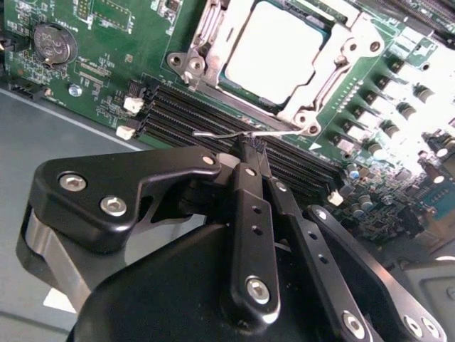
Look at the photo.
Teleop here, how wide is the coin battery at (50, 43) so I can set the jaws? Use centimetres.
2.4 cm
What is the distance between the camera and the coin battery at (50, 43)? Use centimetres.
15.7 cm from the camera.
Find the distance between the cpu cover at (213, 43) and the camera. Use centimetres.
Close to 14.9 cm.
